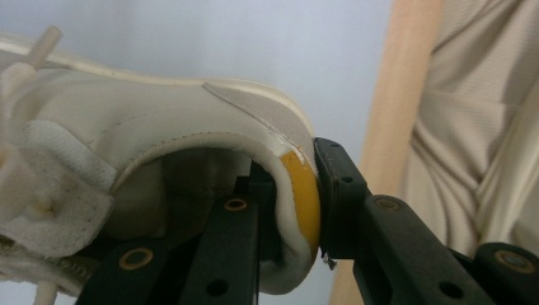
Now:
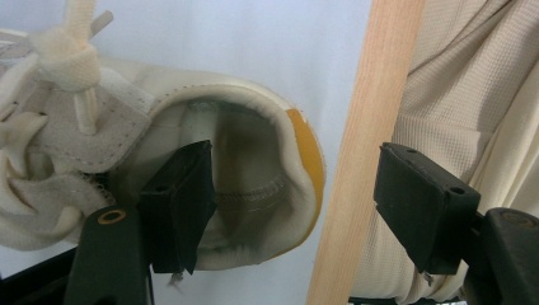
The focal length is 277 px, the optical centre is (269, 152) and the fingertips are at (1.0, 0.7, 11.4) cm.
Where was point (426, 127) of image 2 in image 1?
[454, 101]
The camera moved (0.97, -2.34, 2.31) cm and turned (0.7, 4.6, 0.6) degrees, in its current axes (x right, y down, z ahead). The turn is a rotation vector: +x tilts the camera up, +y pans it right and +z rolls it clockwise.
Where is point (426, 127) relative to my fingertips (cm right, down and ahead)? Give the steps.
Same point in image 1: (454, 101)
Lens distortion: small
Corrected for the turn = (454, 101) rotated by (-0.7, -4.6, -0.6) degrees = (423, 105)
Shift in y = 105 - 127 = -22 px
Pixels from centre = 105 - 152 = -47 px
Depth = (focal length × move down - pixels from centre × move ahead) / shift = (277 × (-2.34) - (-47) × 2.31) / (-22) = (-648.18 - (-108.57)) / (-22) = -539.61 / (-22) = 24.5 cm
Right of the camera = (x - centre x) × depth / focal length = (426 - 269) × 24.5 / 277 = 13.9 cm
Down from the camera = (y - centre y) × depth / focal length = (127 - 152) × 24.5 / 277 = -2.2 cm
From the fingertips = (right, down, depth) - fingertips = (13.9, -2.2, 24.5) - (1.0, 0.7, 11.4) = (12.9, -2.9, 13.1) cm
Is that point where the fingertips would close? no
